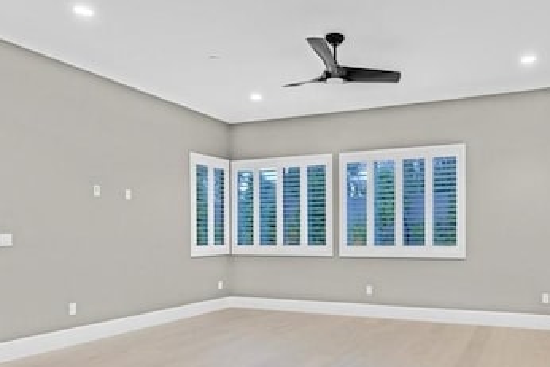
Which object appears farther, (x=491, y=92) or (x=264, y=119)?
(x=264, y=119)

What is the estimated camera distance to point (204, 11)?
4022mm

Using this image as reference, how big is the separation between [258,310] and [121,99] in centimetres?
342

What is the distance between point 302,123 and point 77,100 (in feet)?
9.81

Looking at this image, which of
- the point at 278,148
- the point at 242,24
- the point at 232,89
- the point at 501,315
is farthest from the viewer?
the point at 278,148

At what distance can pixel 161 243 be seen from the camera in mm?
6251

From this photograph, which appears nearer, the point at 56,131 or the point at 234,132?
the point at 56,131

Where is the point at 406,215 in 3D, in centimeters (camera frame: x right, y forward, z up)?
(182, 597, -44)

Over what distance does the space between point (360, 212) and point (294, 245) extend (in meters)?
1.17

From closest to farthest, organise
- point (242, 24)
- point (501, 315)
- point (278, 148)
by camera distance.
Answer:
point (242, 24) < point (501, 315) < point (278, 148)

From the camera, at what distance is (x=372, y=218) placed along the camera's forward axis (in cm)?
621

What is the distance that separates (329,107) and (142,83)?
2.42m

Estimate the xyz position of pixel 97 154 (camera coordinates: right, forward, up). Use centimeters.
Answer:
(-192, 556, 28)

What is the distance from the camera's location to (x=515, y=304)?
503cm

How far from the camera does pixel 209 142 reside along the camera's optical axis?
728 cm

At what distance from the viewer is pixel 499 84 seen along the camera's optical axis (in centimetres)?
523

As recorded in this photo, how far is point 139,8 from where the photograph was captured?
4076 millimetres

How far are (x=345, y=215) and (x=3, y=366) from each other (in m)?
4.19

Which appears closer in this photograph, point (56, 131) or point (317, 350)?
point (317, 350)

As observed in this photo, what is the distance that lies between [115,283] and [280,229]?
2.47m

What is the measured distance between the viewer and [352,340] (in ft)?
15.4

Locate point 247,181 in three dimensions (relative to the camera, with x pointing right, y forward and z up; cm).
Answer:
(-39, 744, -1)

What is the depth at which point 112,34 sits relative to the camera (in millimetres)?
4602
